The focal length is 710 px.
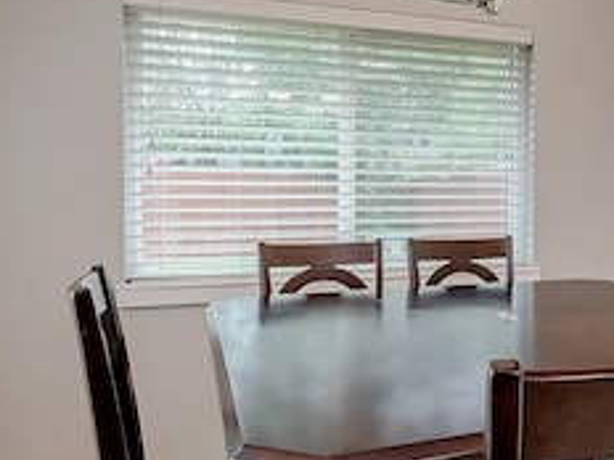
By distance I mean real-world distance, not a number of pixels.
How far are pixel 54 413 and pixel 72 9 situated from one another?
1.48 meters

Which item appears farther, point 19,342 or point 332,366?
point 19,342

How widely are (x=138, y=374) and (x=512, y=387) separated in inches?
98.5

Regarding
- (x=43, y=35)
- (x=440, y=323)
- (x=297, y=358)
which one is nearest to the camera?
(x=297, y=358)

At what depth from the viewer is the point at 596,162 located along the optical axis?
3249mm

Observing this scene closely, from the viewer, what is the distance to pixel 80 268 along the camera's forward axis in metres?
2.90

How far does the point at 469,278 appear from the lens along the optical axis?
10.4 ft

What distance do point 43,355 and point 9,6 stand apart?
126cm

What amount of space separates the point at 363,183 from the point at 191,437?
122 centimetres

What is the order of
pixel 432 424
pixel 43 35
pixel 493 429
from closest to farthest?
pixel 493 429, pixel 432 424, pixel 43 35

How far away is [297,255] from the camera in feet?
7.80

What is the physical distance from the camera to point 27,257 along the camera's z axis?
288cm

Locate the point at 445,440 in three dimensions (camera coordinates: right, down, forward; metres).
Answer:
(0.19, 0.28, 0.94)

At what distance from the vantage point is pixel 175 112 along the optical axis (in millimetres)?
2975

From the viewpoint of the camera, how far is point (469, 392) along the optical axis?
114 centimetres

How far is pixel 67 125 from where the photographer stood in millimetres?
2883

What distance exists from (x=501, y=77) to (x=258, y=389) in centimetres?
240

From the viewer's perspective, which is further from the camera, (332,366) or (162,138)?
(162,138)

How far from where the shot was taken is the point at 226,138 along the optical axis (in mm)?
3011

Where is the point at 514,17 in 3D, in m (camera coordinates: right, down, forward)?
(0.97, -0.99, 3.15)

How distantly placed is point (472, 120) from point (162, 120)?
132cm

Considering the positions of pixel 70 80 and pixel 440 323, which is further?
pixel 70 80

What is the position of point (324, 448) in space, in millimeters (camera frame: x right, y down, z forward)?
(31, 282, 951)
